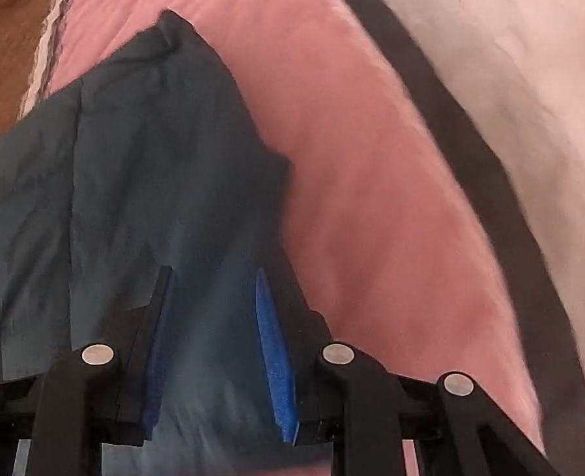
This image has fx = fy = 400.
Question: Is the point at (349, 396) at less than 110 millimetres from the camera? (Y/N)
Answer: Y.

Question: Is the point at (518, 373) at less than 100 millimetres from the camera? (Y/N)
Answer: N.

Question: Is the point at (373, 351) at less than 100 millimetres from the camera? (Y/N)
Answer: N.

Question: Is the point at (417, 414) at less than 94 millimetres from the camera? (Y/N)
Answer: Y.

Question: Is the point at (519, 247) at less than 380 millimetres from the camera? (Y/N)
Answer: Y.

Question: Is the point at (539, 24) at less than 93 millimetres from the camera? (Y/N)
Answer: N.

